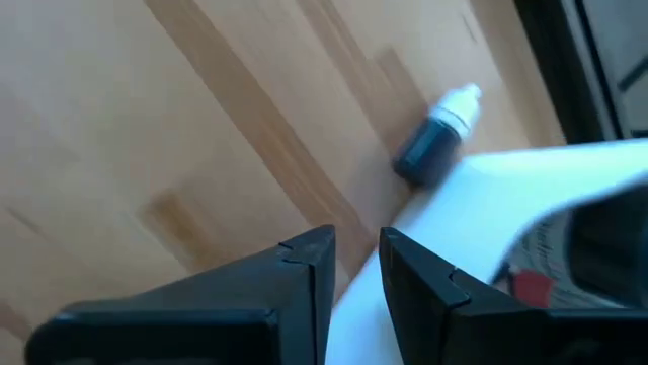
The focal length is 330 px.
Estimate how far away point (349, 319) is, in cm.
12.9
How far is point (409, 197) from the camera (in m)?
0.14
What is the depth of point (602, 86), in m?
0.16
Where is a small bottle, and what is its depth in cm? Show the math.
Position in the image: (423, 161)
Opposite edges: (409, 182), (477, 86)
Apparent size = √((477 - 409)² + (182 - 86)²) = 118 px
Actual size ≈ 5.0 cm
Distance = focal length × actual size / apparent size = 330 × 5.0 / 118 = 14.0 cm
